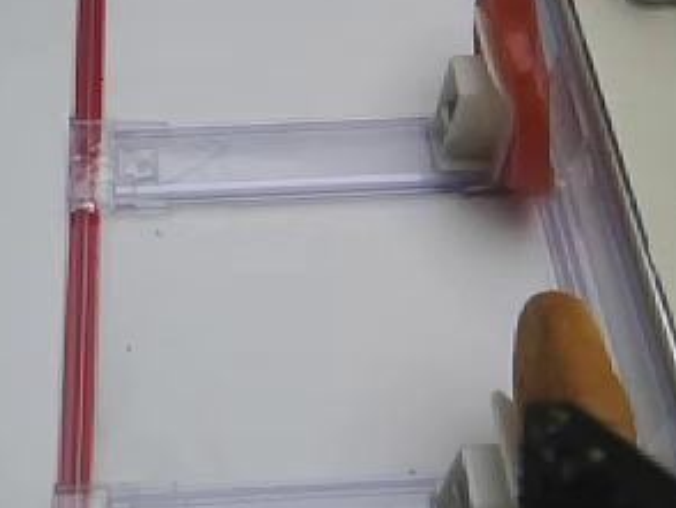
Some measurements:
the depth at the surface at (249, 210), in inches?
15.7 inches.
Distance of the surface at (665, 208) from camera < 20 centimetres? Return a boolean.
False
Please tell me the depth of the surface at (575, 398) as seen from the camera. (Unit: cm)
26.9 centimetres.
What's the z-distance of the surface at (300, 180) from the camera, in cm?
40.9 centimetres.
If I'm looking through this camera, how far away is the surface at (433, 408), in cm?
36.4 centimetres.
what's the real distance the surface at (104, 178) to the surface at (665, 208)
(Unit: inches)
7.9 inches.
